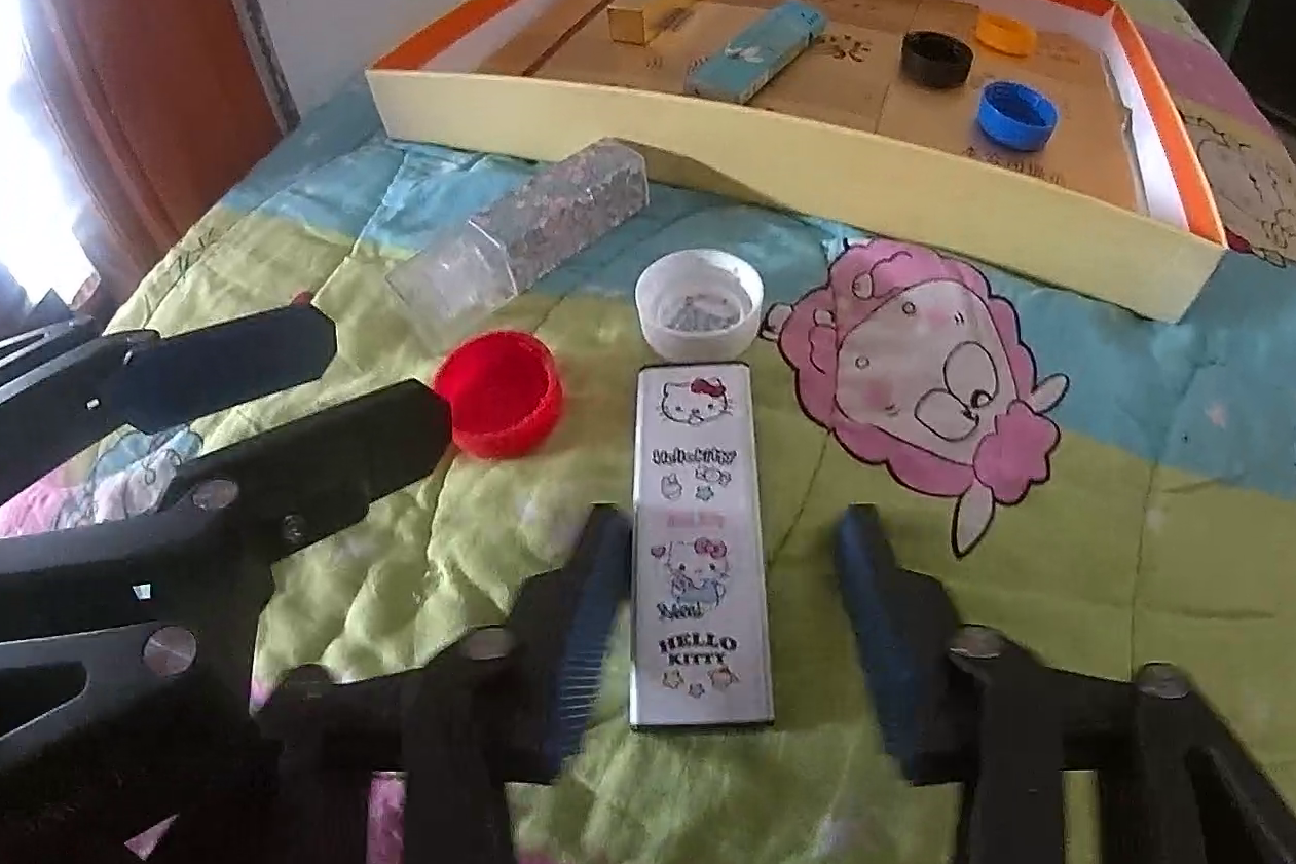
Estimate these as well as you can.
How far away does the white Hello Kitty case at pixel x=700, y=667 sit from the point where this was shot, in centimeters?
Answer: 10.0
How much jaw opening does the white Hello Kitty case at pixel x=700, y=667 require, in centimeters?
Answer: 2.4
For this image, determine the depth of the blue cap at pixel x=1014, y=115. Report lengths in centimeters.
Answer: 22.1
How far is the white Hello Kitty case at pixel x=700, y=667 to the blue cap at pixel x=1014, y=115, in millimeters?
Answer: 223
